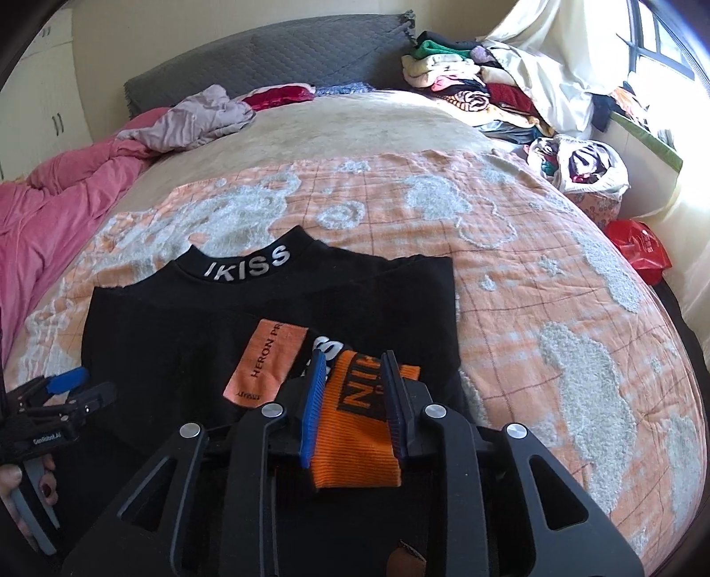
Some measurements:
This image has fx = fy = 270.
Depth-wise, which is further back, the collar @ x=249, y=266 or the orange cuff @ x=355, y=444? the collar
